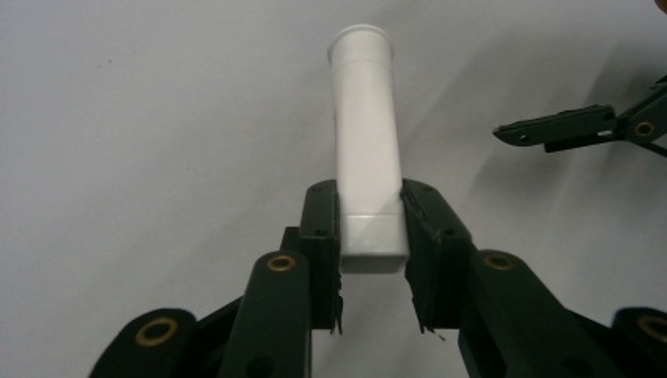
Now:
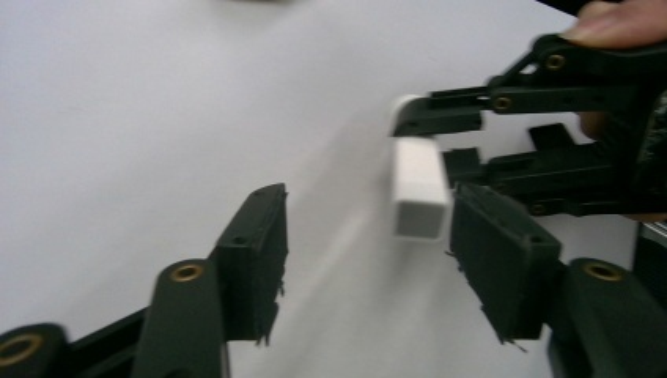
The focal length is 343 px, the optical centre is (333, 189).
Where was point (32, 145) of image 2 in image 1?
[67, 102]
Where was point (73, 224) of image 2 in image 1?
[110, 183]
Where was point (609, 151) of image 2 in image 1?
moved
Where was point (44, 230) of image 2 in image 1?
[83, 190]
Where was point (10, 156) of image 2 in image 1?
[47, 115]
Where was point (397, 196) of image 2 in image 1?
moved
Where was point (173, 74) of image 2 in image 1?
[205, 19]
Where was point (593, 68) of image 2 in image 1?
moved
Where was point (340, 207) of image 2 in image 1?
hidden
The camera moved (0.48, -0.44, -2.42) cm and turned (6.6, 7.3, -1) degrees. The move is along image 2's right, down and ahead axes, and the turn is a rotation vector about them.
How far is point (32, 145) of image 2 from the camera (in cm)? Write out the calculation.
In image 1: (67, 102)
Lens distortion: small
With the camera's turn undone = (67, 102) rotated by (-6.6, -7.3, 1) degrees = (-1, 130)
Disparity in x = -1 - 32 = -33 px
Pixels from centre = -1 - 333 = -334 px
Depth = (focal length * move right - pixels from centre * move ahead) / disparity = (343 * 0.48 - (-334) * (-2.42)) / (-33) = (164.64 - 808.28) / (-33) = -643.64 / (-33) = 19.5 cm
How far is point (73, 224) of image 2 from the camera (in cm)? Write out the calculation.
In image 1: (110, 183)
Lens distortion: small
With the camera's turn undone = (110, 183) rotated by (-6.6, -7.3, 1) degrees = (40, 219)
Disparity in x = 40 - 73 = -33 px
Pixels from centre = 40 - 333 = -293 px
Depth = (focal length * move right - pixels from centre * move ahead) / disparity = (343 * 0.48 - (-293) * (-2.42)) / (-33) = (164.64 - 709.06) / (-33) = -544.42 / (-33) = 16.5 cm
